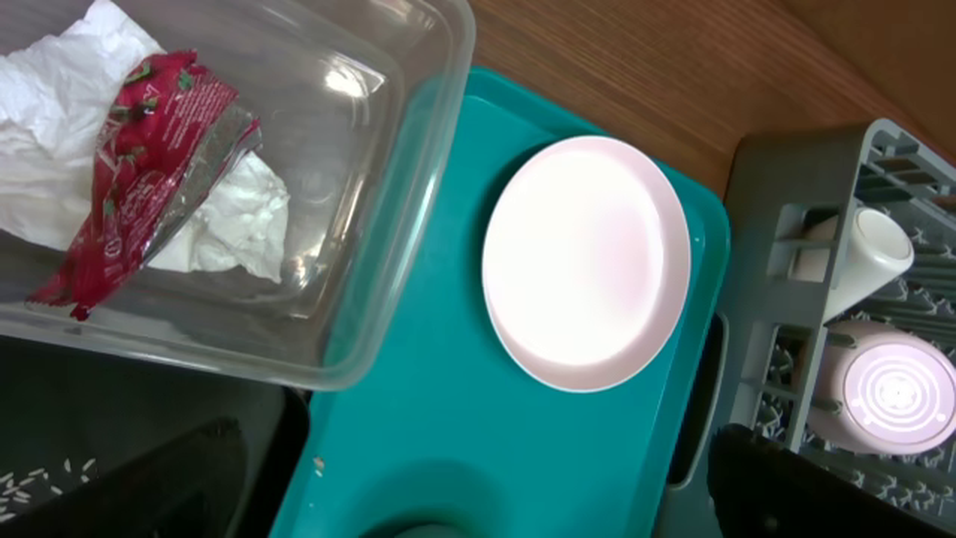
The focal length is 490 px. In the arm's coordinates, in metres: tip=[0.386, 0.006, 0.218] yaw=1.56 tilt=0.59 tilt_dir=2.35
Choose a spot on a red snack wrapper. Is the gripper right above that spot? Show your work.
Red snack wrapper: at (177, 133)
Where the gripper would land: (352, 332)
Error right in the image ≈ -0.070 m
Error up in the image ≈ 0.085 m
Image right, in the arm's axes = (cos(yaw), sin(yaw)) = (cos(1.56), sin(1.56)) = (0.011, 1.000)
Image up, in the arm's axes = (-sin(yaw), cos(yaw)) = (-1.000, 0.011)
Move = error right × image right + error up × image up = -0.070 × (0.011, 1.000) + 0.085 × (-1.000, 0.011) = (-0.086, -0.069) m
Goal = tip + move = (0.386, 0.006) + (-0.086, -0.069) = (0.300, -0.063) m
Distance to move = √((-0.086)² + (-0.069)²) = 0.110 m
Lined up (within 0.02 m)? 0.110 ≥ 0.02, so no
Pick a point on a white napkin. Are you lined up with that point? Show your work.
White napkin: at (61, 76)
Where the gripper would land: (352, 332)
Error right in the image ≈ -0.117 m
Error up in the image ≈ 0.112 m
Image right, in the arm's axes = (cos(yaw), sin(yaw)) = (cos(1.56), sin(1.56)) = (0.011, 1.000)
Image up, in the arm's axes = (-sin(yaw), cos(yaw)) = (-1.000, 0.011)
Move = error right × image right + error up × image up = -0.117 × (0.011, 1.000) + 0.112 × (-1.000, 0.011) = (-0.113, -0.116) m
Goal = tip + move = (0.386, 0.006) + (-0.113, -0.116) = (0.273, -0.110) m
Distance to move = √((-0.113)² + (-0.116)²) = 0.162 m
Lined up (within 0.02 m)? 0.162 ≥ 0.02, so no
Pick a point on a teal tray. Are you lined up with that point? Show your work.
Teal tray: at (456, 446)
Where the gripper would land: (352, 332)
Error right in the image ≈ 0.090 m
Error up in the image ≈ -0.104 m
Image right, in the arm's axes = (cos(yaw), sin(yaw)) = (cos(1.56), sin(1.56)) = (0.011, 1.000)
Image up, in the arm's axes = (-sin(yaw), cos(yaw)) = (-1.000, 0.011)
Move = error right × image right + error up × image up = 0.090 × (0.011, 1.000) + (-0.104) × (-1.000, 0.011) = (0.105, 0.089) m
Goal = tip + move = (0.386, 0.006) + (0.105, 0.089) = (0.491, 0.095) m
Distance to move = √(0.105² + 0.089²) = 0.138 m
Lined up (within 0.02 m)? 0.138 ≥ 0.02, so no
